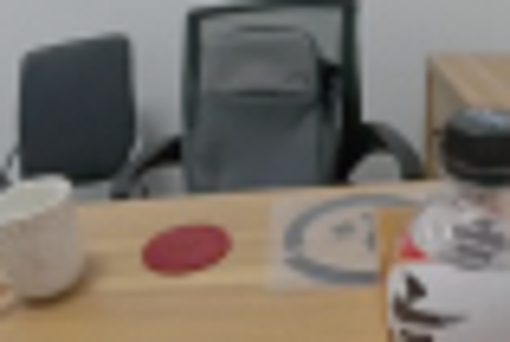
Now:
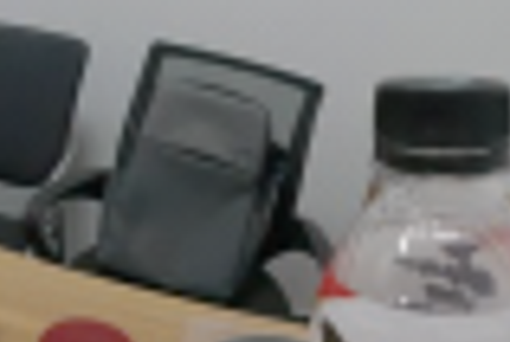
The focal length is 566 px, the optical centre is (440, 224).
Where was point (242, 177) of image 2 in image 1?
[303, 99]
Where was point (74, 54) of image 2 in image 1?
[117, 49]
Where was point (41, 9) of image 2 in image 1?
[74, 23]
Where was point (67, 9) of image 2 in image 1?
[98, 14]
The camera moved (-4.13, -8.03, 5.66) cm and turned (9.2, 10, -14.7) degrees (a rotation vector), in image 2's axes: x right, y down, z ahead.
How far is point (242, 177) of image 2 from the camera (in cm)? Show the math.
In image 1: (303, 99)
Lens distortion: too large to triangulate
Depth ≈ 103.8 cm
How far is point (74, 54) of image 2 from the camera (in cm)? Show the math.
In image 1: (117, 49)
Lens distortion: too large to triangulate
Depth ≈ 111.5 cm
